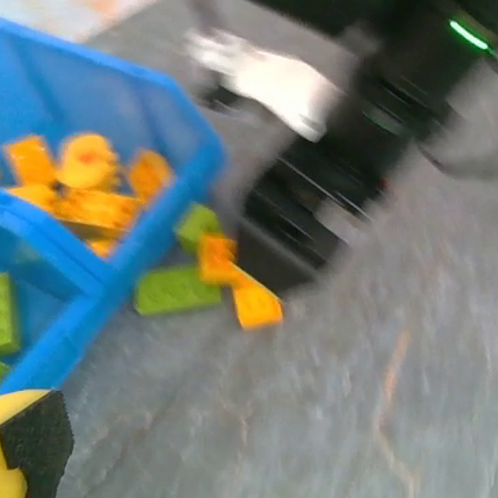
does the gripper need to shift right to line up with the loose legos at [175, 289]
no
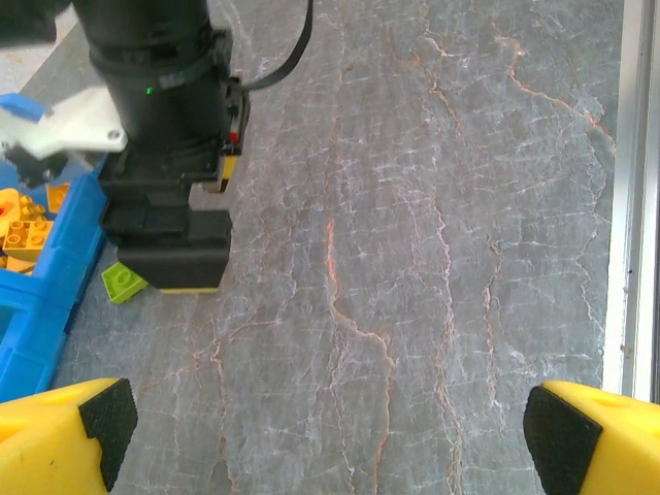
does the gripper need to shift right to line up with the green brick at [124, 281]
no
